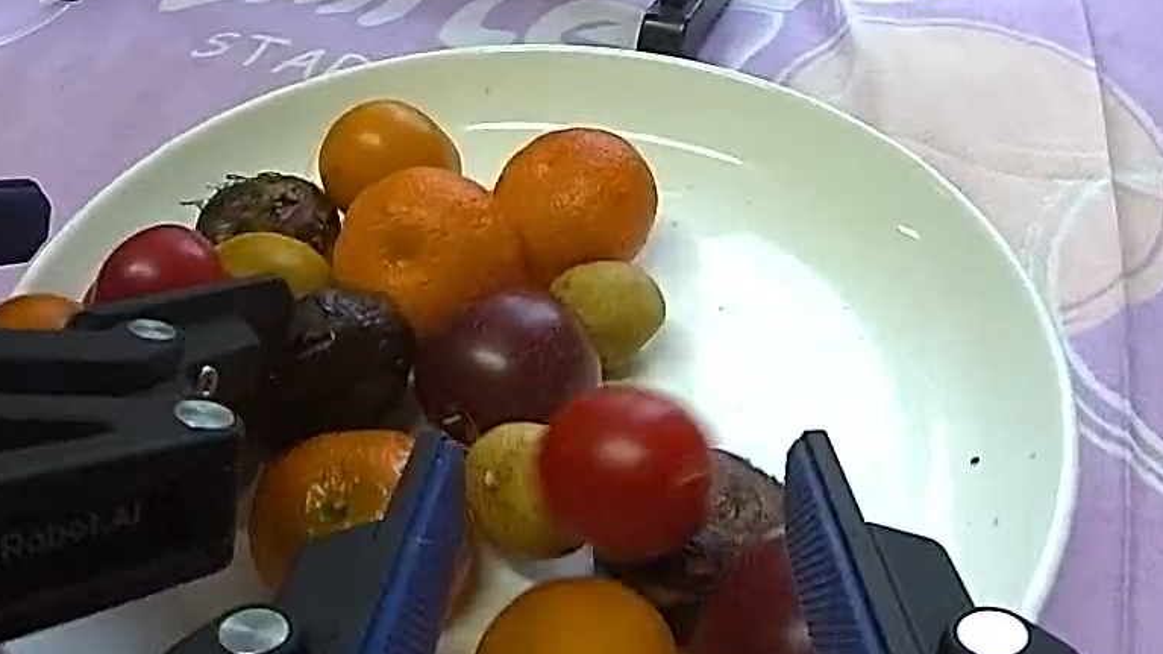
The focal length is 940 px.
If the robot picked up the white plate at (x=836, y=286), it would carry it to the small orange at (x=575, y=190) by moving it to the left in the frame.
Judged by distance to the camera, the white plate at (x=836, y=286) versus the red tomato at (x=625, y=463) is farther.
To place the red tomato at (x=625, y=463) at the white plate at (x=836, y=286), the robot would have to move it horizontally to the right in the image.
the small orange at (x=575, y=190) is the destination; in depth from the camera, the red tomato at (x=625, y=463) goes farther
